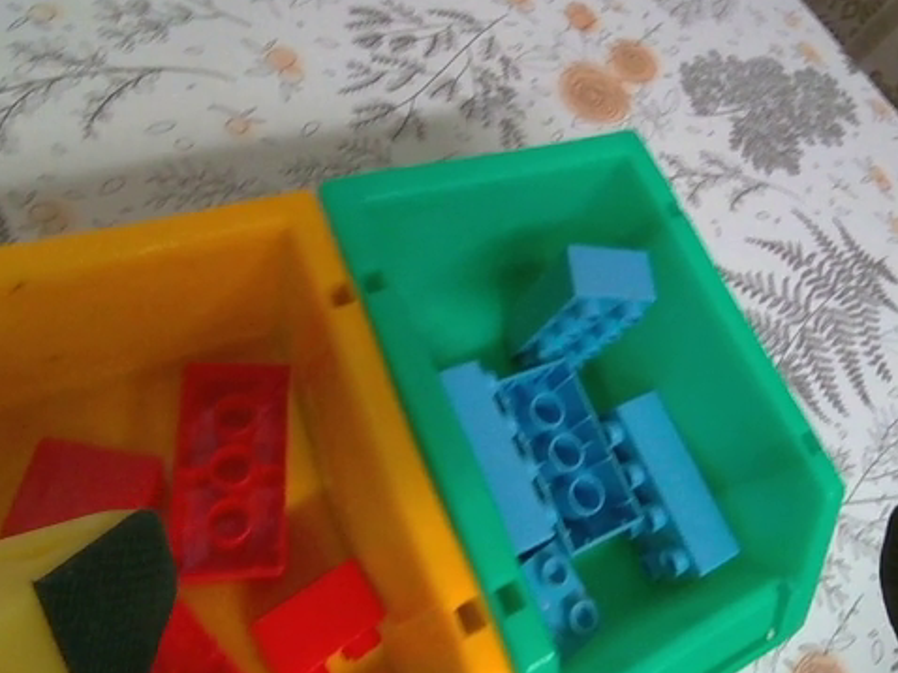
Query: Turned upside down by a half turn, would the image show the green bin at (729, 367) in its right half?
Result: No
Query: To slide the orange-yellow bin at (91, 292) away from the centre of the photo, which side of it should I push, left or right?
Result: Right
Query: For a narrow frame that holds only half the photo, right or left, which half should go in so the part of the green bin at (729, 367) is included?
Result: Right
